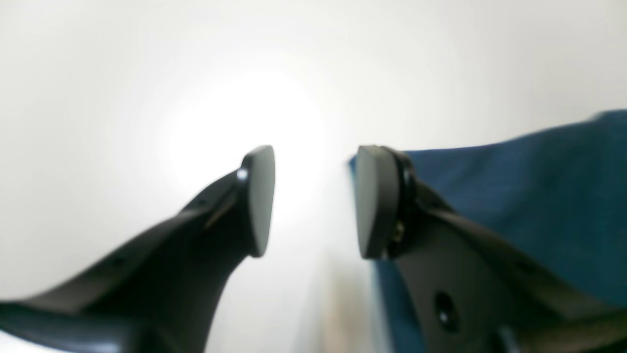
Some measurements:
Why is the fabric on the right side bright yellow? The fabric on the right is actually dark blue, not yellow.
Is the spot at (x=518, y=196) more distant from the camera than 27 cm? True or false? False
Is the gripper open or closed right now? The gripper is open, with a gap between its two fingers.
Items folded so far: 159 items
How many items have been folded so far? 159 items
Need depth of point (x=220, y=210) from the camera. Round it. It's roughly 8 cm from the lens.
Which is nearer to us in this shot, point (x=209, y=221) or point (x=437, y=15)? Closer: point (x=209, y=221)
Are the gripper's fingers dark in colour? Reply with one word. Yes
